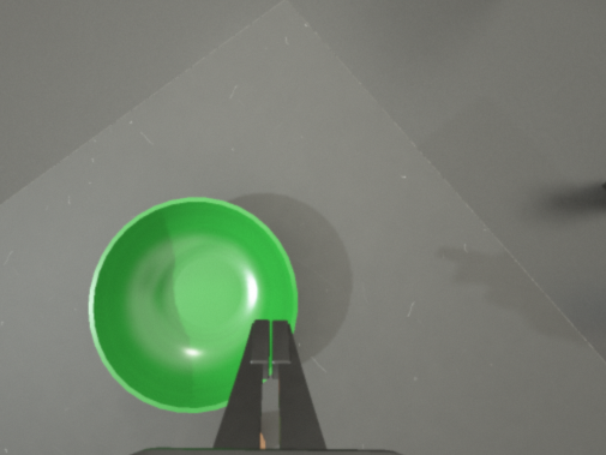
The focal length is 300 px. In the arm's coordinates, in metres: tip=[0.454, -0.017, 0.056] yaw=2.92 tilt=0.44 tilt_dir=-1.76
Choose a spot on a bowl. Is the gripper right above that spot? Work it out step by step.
Bowl: at (187, 300)
Where the gripper would land: (273, 290)
Gap right in the picture ≈ -0.072 m
Gap up in the picture ≈ -0.011 m
Picture right, in the arm's axes = (cos(yaw), sin(yaw)) = (cos(2.92), sin(2.92)) = (-0.976, 0.220)
Picture up, in the arm's axes = (-sin(yaw), cos(yaw)) = (-0.220, -0.976)
Move = gap right * picture right + gap up * picture up = -0.072 * (-0.976, 0.220) + (-0.011) * (-0.220, -0.976) = (0.073, -0.005) m
New position = tip + move = (0.454, -0.017) + (0.073, -0.005) = (0.527, -0.022) m
Length of the move = sqrt(0.073^2 + (-0.005)^2) = 0.073 m
Lined up (within 0.02 m)? 0.073 >= 0.02, so no
